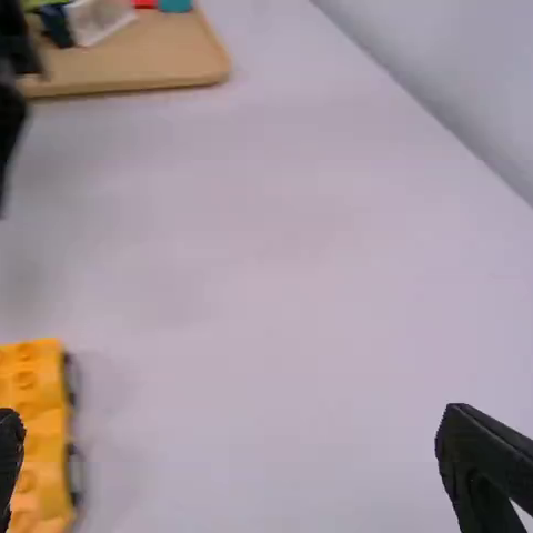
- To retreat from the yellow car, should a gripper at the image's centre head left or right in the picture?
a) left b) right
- b) right
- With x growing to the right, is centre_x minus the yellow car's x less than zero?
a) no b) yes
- a) no
